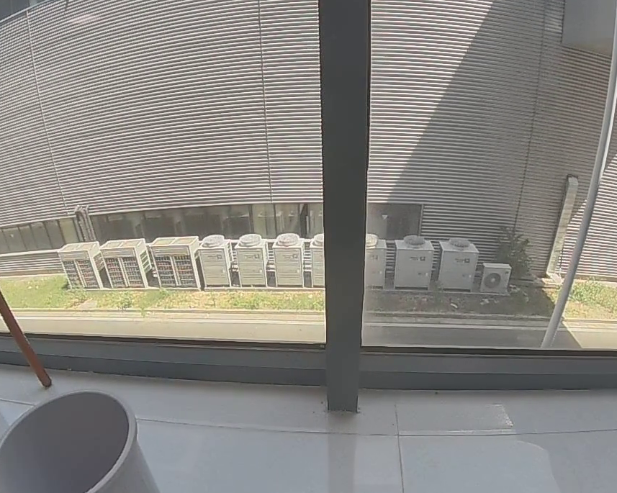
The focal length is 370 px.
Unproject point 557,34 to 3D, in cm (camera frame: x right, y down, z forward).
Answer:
(46.6, -43.4, 61.1)

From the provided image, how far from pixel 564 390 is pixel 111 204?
117.1 cm

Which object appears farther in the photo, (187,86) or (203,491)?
(187,86)

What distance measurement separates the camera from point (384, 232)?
31.71 inches

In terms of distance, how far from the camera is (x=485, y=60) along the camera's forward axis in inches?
25.50

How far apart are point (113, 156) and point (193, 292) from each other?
36.4 centimetres

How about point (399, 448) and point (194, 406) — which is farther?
point (194, 406)

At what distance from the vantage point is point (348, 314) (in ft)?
2.100

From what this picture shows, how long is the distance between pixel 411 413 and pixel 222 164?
2.148 ft

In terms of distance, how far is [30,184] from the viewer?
83.6 centimetres

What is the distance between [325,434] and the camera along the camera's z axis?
0.686 metres

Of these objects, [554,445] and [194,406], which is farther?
[194,406]

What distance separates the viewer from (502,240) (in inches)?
30.25

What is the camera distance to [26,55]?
709mm

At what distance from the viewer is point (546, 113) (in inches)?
26.24

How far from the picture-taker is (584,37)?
0.605 m

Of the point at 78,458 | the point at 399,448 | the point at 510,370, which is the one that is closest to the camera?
the point at 78,458

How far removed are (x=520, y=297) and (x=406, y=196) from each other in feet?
1.213

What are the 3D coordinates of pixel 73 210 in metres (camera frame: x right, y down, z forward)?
(-0.575, -0.109, 0.852)

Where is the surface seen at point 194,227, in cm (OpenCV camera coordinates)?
(-25.5, -4.6, 82.8)

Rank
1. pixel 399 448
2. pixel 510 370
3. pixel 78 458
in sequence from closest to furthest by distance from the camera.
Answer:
pixel 78 458, pixel 399 448, pixel 510 370

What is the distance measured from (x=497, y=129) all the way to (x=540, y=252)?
29.2 cm

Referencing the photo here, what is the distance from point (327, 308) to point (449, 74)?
49.5 cm
